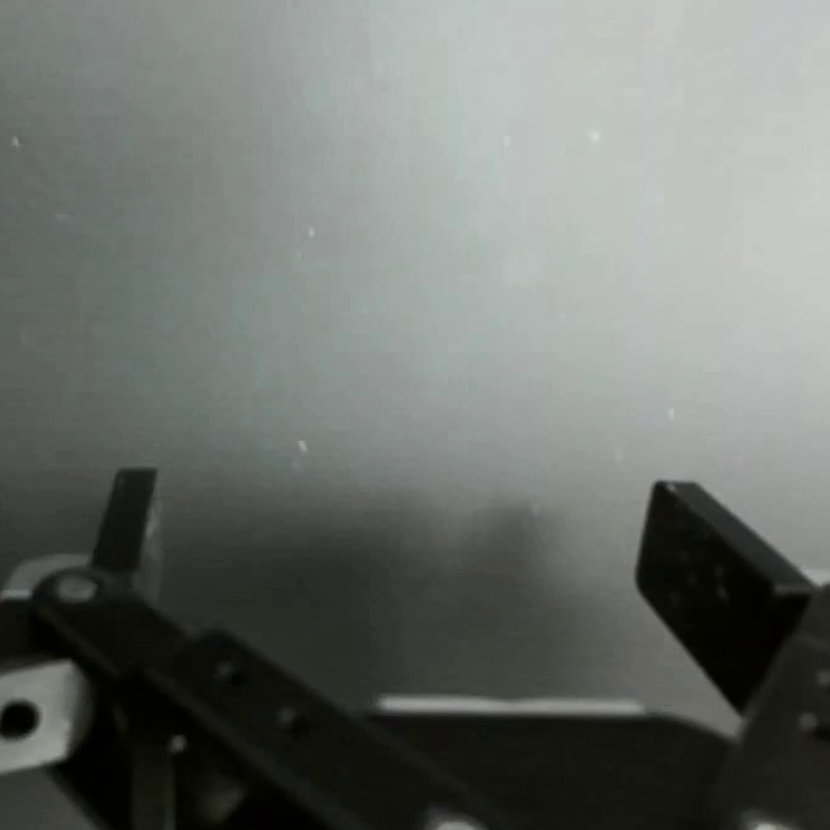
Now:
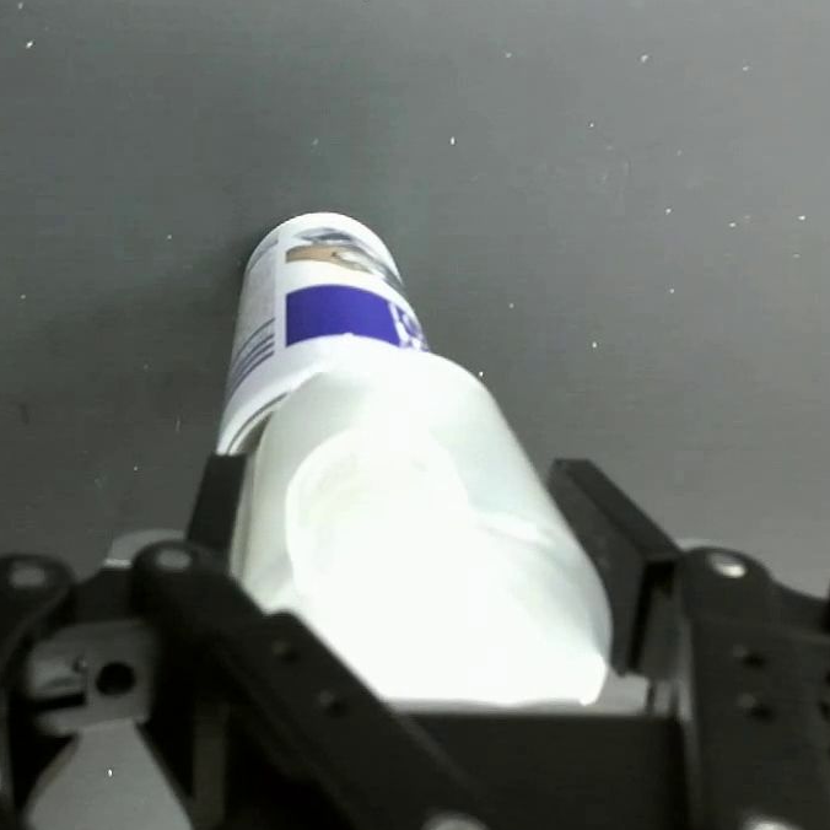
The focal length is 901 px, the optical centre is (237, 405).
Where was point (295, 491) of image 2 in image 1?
moved
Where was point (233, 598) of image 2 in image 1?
on the gripper
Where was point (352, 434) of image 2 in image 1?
moved
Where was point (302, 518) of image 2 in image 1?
moved
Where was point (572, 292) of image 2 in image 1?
out of view
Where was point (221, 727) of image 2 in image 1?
on the gripper
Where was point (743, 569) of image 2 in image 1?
on the gripper
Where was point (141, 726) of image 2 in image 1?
on the gripper
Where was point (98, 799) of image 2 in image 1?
out of view
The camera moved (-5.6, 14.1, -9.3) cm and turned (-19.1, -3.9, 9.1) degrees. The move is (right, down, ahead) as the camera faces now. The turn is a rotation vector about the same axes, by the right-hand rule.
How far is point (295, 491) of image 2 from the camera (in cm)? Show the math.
In image 1: it moved, so can't triangulate
Depth ≈ 14.7 cm
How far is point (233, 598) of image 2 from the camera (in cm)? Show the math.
In image 1: it moves with the camera, so can't triangulate
Depth ≈ 11.1 cm
